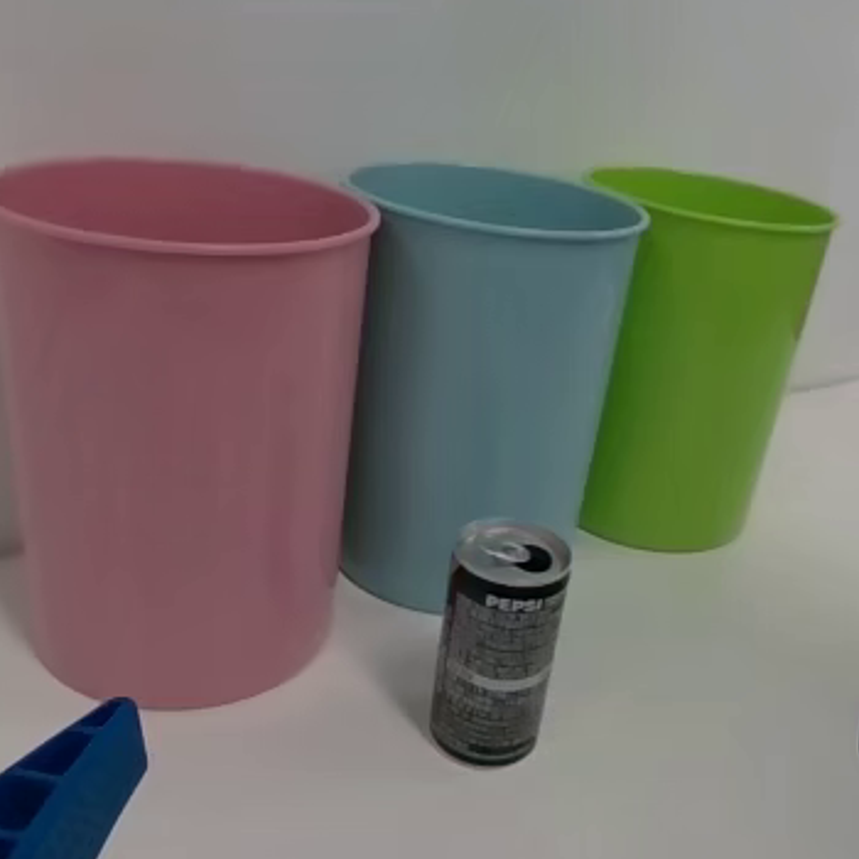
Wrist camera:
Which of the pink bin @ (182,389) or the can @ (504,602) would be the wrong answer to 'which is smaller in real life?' the pink bin
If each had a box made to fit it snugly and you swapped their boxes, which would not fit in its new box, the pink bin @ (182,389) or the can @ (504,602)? the pink bin
